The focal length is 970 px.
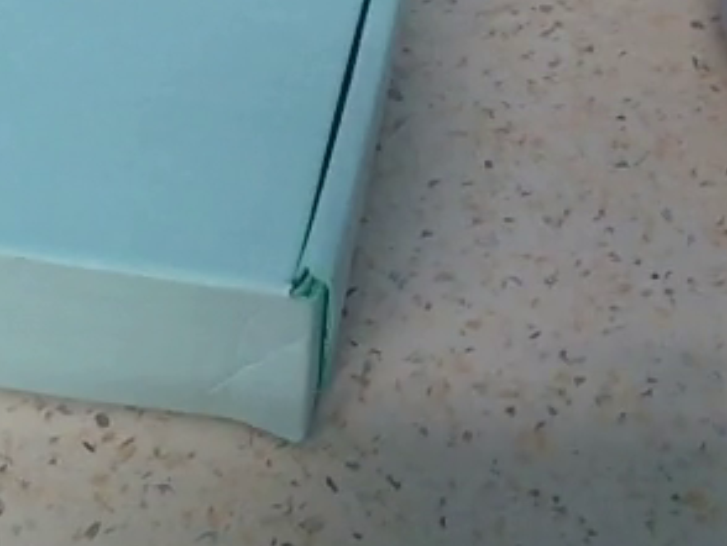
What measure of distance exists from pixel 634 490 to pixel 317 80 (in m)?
0.102

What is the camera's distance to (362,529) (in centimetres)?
18.5

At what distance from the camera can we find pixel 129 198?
6.84 inches

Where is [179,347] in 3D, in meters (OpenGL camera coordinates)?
(-0.033, -0.013, -0.179)

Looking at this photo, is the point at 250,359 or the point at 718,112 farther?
the point at 718,112

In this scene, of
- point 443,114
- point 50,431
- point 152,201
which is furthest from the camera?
point 443,114

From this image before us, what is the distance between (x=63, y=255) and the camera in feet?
0.548

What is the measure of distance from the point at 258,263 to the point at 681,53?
0.494 ft

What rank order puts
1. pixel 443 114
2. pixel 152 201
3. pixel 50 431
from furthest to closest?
pixel 443 114 → pixel 50 431 → pixel 152 201

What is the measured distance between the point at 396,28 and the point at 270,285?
0.072 m

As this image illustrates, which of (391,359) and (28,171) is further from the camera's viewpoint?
(391,359)

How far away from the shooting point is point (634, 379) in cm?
20.4

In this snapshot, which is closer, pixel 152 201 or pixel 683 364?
pixel 152 201

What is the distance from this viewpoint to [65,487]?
189 millimetres

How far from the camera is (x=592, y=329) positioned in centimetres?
21.0

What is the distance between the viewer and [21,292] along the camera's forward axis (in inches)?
6.85

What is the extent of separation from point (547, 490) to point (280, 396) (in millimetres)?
56

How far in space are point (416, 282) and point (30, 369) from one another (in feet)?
0.268

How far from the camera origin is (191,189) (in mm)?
175

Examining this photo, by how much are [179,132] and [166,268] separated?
3.0 centimetres

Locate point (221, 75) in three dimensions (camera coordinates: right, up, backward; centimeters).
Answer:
(-2.8, 3.9, -19.1)

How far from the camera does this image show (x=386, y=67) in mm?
201

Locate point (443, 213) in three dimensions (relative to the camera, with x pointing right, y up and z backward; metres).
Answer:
(0.019, 0.014, -0.227)
